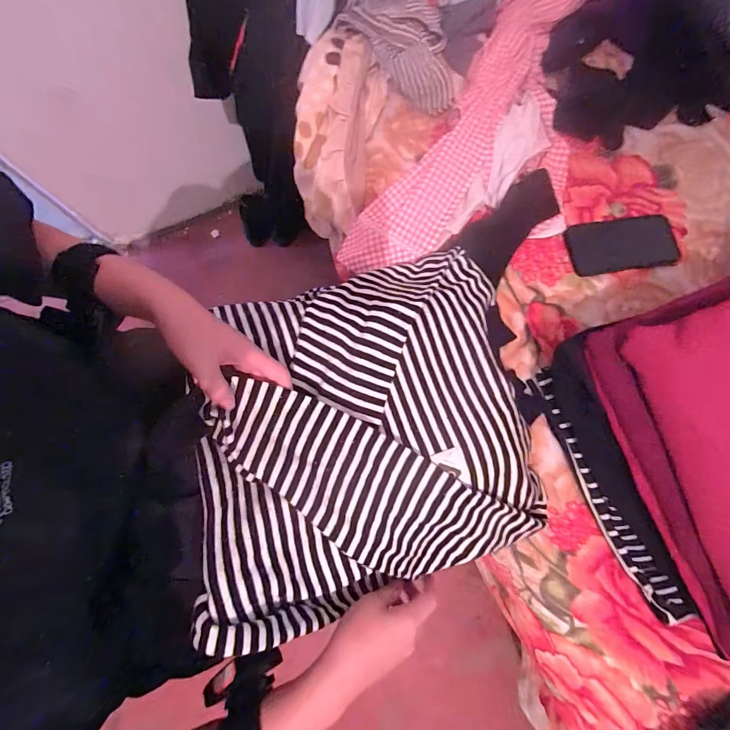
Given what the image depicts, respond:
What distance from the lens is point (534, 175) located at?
0.484 meters

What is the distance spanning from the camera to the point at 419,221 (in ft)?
1.622

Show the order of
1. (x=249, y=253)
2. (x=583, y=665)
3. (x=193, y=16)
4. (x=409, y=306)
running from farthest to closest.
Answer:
(x=249, y=253), (x=193, y=16), (x=583, y=665), (x=409, y=306)

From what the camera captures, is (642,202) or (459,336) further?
(642,202)

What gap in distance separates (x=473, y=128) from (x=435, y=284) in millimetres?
272

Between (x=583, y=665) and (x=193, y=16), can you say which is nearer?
(x=583, y=665)

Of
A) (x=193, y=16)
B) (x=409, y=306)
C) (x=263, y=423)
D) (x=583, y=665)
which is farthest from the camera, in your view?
(x=193, y=16)

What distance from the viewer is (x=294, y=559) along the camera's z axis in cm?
34.6

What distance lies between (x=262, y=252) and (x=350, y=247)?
0.827 m

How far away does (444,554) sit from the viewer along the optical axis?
38.7 centimetres

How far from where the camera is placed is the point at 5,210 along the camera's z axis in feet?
0.868

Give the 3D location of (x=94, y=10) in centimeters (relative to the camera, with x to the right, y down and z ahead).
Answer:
(-35.1, -46.0, 44.8)

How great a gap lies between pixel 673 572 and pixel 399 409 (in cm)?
32.7

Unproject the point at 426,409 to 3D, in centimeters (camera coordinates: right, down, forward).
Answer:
(6.8, 5.0, 38.6)

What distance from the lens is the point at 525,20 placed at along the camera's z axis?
568 millimetres

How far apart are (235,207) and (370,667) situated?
126.2 centimetres

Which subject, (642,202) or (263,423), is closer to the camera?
(263,423)

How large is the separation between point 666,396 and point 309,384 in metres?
0.346

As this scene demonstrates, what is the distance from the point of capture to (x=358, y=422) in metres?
0.366

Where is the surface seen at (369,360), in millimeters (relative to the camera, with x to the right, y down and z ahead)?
(5, -6, 392)

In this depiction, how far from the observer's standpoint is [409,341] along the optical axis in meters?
0.391

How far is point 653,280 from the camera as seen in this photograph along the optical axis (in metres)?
0.511

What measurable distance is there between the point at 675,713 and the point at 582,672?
0.088m
